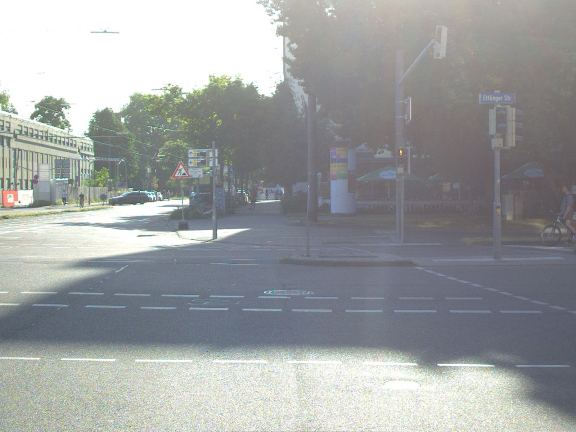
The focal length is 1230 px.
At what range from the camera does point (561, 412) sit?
911 centimetres

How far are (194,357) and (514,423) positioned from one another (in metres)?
3.96

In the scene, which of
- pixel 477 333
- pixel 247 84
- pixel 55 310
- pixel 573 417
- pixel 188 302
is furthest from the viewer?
pixel 247 84

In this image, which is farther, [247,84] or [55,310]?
[247,84]

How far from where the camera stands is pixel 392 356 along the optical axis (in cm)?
1212

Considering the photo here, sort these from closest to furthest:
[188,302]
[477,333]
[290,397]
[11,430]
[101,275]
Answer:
[11,430], [290,397], [477,333], [188,302], [101,275]

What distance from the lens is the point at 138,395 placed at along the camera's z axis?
376 inches

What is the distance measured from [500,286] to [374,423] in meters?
11.7

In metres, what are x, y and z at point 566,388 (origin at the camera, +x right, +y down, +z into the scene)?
(2.32, 1.43, 10.31)

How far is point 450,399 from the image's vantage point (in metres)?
9.57

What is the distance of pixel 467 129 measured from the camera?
4767 cm

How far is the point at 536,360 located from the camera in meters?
12.1

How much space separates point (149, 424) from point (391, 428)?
65.5 inches

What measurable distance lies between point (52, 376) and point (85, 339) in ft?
8.82

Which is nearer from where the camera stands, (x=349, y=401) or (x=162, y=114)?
(x=349, y=401)

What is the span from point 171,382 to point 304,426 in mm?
2203

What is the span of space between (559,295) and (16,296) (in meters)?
8.07

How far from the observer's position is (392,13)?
46676mm

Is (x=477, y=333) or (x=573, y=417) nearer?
(x=573, y=417)

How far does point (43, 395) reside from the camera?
31.0 feet

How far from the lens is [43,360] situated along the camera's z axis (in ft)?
37.3

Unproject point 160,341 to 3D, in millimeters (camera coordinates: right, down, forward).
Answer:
(-1345, 1315, 13009)

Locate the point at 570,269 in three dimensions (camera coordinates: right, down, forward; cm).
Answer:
(534, 101, 2331)
